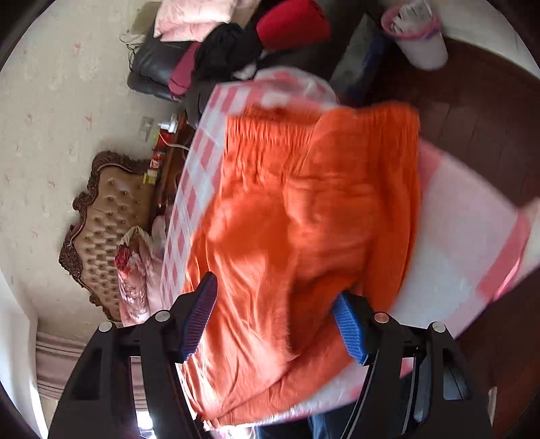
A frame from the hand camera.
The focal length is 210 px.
Checking: how far is the spot at pixel (390, 137) from my camera right now in mm?
100
What distance separates the spot at pixel (359, 284) from the spot at pixel (431, 180) in mm?
74
What's the 3D distance the spot at pixel (393, 73) to the spot at pixel (316, 82) in mm?
491
Looking at this photo, what's the depth of the spot at pixel (431, 180) in mm?
93
Estimate the camera's range to the spot at pixel (316, 82). [mm]
475
How far into the scene is the spot at pixel (393, 121), counting from the camera in mm?
97
Not the pixel distance, the real one: how far is the spot at pixel (393, 121) from the spot at pixel (390, 137) in mm?
10
